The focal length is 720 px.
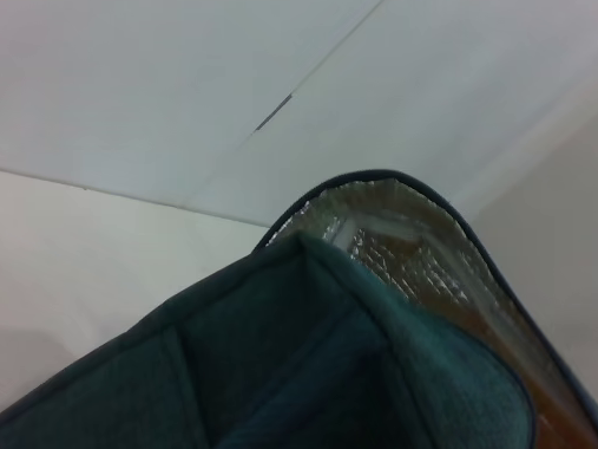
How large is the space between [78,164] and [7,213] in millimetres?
79

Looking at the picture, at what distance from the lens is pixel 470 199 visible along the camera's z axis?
1.353 metres

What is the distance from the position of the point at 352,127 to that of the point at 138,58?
329 mm

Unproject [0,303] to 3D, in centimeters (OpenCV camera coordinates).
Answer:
(-15.6, 4.1, 37.6)

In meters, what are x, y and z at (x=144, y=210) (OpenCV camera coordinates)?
(-0.129, -0.011, 0.599)

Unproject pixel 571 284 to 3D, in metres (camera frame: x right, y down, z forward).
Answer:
(0.551, 0.120, 1.482)

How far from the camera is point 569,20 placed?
2.848 feet

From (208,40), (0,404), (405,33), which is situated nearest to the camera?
(0,404)

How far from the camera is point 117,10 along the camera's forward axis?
40.7 cm

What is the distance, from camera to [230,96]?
1.810 feet

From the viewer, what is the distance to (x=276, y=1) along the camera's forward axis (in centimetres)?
49.0

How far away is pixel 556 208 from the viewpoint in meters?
1.480

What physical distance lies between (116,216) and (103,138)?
0.074 meters

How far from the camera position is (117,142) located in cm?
51.1

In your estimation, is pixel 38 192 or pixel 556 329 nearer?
pixel 38 192

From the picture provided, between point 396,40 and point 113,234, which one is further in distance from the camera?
point 396,40

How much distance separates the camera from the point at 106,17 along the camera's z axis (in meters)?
0.406

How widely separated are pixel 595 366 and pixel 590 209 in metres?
0.317

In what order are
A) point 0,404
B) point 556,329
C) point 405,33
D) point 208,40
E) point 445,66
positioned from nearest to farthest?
point 0,404
point 208,40
point 405,33
point 445,66
point 556,329

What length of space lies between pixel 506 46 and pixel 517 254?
2.526 feet

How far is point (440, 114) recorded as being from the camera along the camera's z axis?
0.864 metres

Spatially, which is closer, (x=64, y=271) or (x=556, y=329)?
(x=64, y=271)

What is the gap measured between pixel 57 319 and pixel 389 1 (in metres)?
0.359
